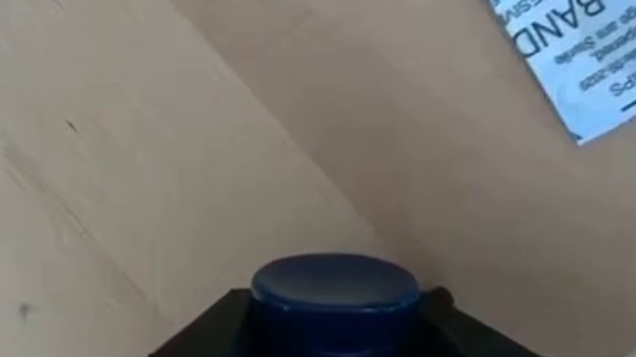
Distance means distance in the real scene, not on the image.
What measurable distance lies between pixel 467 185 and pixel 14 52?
3.83 inches

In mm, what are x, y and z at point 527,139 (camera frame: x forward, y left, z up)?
(105, -38, 7)

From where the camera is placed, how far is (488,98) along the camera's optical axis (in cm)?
10.5

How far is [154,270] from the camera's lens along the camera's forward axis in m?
0.116

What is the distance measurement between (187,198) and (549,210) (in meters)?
0.070

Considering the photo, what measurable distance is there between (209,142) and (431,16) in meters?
0.049

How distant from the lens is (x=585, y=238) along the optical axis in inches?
4.14

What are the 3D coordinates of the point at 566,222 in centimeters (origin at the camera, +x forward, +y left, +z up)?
(10.5, -4.6, -0.8)

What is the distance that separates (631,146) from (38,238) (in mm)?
120

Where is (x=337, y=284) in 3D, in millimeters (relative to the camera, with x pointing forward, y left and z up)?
(95, -3, -18)

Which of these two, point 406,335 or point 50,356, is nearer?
point 406,335

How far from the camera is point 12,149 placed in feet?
0.387

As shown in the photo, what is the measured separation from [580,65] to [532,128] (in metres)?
0.013

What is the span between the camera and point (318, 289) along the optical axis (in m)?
0.093

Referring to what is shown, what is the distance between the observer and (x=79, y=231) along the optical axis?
11.8cm

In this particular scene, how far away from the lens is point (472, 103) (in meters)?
0.106

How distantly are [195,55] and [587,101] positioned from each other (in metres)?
0.073

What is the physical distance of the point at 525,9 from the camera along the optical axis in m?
0.102

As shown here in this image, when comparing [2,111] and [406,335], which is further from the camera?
[2,111]

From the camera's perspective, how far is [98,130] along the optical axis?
0.378ft
